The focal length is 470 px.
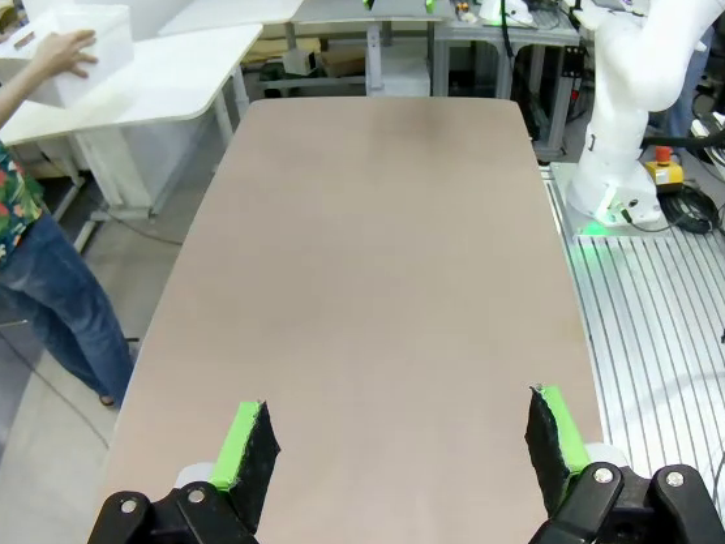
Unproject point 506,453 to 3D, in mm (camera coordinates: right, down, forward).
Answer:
(162, 204, 488)

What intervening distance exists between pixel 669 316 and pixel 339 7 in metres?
1.732

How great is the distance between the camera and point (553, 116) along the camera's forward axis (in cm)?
194.4

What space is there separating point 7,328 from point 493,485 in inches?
90.52

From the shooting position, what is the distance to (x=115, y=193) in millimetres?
2151

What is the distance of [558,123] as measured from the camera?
1946mm

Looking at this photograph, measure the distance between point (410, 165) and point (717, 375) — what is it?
0.682 metres

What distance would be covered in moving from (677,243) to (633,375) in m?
0.371

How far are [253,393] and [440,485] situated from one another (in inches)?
9.81

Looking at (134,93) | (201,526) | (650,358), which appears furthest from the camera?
(134,93)

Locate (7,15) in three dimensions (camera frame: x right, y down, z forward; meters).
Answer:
(-2.038, -1.457, 1.847)

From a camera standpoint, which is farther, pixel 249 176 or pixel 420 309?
pixel 249 176

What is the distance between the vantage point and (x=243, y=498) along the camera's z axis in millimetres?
100

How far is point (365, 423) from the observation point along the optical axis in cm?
52.8

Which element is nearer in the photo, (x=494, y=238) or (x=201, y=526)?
(x=201, y=526)

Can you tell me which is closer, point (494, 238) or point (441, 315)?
point (441, 315)

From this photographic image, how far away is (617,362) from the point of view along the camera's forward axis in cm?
69.7

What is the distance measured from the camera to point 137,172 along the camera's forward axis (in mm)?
2041

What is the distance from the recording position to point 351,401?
547mm

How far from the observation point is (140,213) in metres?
2.231

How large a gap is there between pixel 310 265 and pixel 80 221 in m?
2.127

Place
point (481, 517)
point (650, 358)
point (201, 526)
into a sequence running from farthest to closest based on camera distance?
1. point (650, 358)
2. point (481, 517)
3. point (201, 526)

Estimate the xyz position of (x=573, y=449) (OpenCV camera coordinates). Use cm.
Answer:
(4.9, 4.1, 9.7)
